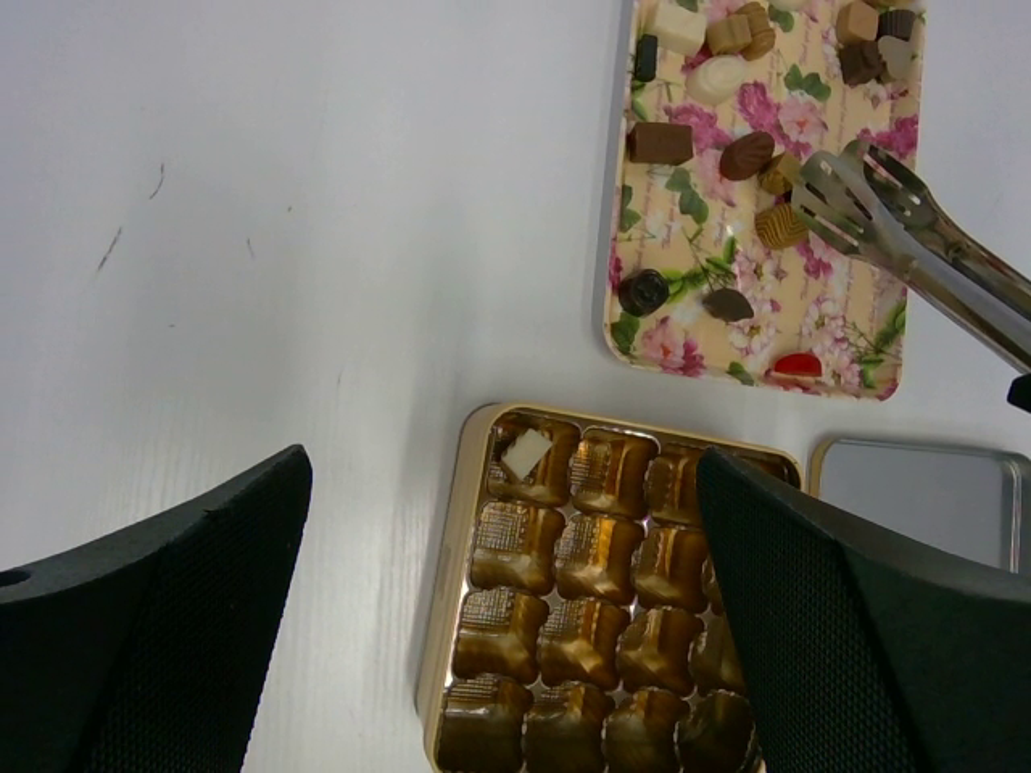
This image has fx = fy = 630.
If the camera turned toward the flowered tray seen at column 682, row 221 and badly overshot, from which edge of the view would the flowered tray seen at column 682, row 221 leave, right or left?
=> left
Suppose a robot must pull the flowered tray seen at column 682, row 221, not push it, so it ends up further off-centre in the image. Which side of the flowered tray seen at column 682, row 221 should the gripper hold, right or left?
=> right
